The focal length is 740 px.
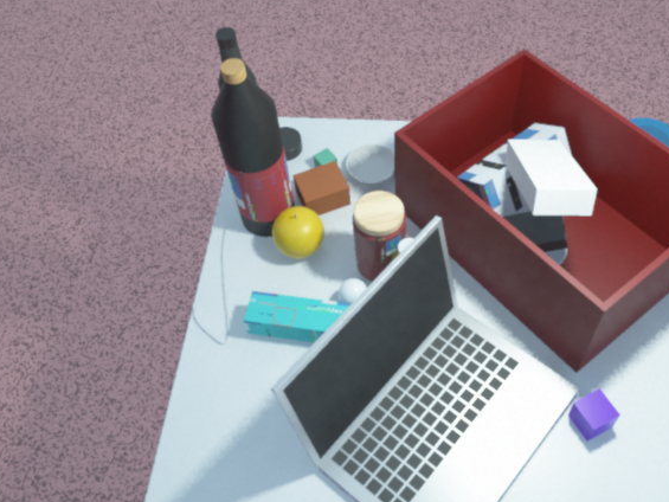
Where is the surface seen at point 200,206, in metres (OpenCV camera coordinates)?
(-0.356, -0.118, 1.990)

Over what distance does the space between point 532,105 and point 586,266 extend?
272mm

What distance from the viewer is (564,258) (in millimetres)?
1065

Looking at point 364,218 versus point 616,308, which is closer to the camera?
point 616,308

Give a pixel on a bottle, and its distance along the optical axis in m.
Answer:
[251,149], 1.005 m

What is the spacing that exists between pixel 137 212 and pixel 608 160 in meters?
1.293

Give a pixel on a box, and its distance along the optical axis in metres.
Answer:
(290,316), 1.042 metres

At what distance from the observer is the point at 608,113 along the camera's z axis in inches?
41.01

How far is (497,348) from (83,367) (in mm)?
1096

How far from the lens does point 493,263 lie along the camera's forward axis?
1.024 m

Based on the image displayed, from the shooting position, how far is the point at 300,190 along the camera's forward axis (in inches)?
45.78

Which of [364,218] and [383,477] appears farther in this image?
[364,218]

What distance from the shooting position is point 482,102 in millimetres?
1132

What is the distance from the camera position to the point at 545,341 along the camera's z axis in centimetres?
102.7

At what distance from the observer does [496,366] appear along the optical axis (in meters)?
1.005

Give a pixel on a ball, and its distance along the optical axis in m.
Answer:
(351, 290), 1.057 m

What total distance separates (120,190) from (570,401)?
4.734 ft

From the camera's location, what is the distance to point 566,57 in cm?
220.8

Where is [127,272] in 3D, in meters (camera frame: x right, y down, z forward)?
(-0.521, 0.055, 1.888)

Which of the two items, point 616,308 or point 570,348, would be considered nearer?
point 616,308
